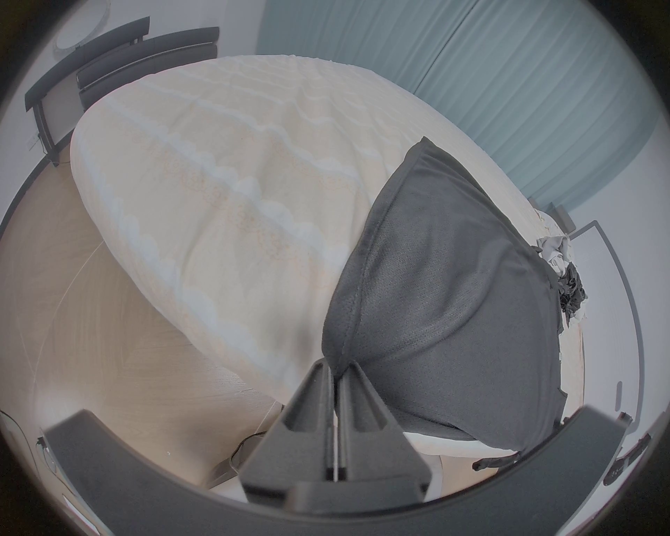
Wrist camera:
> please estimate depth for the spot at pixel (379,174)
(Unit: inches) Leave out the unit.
6.9
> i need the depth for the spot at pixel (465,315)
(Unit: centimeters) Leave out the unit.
13.1
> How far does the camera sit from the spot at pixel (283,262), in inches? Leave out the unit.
4.1
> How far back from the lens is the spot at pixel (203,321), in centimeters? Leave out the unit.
8.5
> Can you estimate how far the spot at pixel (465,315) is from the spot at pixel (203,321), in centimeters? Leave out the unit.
19.0
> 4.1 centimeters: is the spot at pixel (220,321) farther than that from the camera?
Yes.
